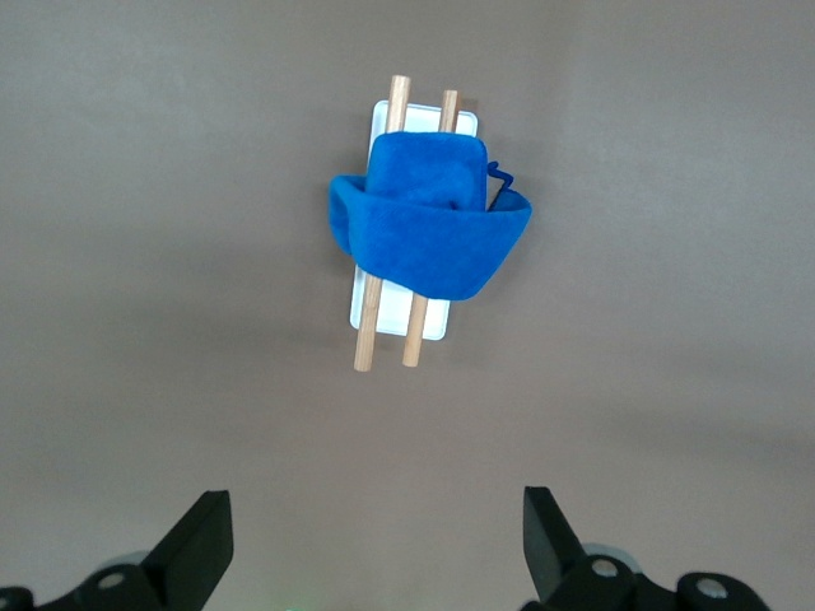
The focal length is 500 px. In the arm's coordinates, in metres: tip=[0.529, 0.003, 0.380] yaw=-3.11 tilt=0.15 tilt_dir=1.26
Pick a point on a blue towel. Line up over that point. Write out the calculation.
Blue towel: at (428, 224)
Spot straight below the gripper: (415, 308)
Gap right in the image: about 0.012 m
Gap up in the image: about 0.076 m
Image right, in the arm's axes = (cos(yaw), sin(yaw)) = (cos(-3.11), sin(-3.11)) = (-1.000, -0.032)
Image up, in the arm's axes = (-sin(yaw), cos(yaw)) = (0.032, -1.000)
Move = gap right * image right + gap up * image up = 0.012 * (-1.000, -0.032) + 0.076 * (0.032, -1.000) = (-0.010, -0.076) m
Target = tip + move = (0.529, 0.003) + (-0.010, -0.076) = (0.519, -0.073) m
Length of the move = sqrt((-0.010)^2 + (-0.076)^2) = 0.077 m
Already lined up (within 0.02 m)? 0.077 >= 0.02, so no
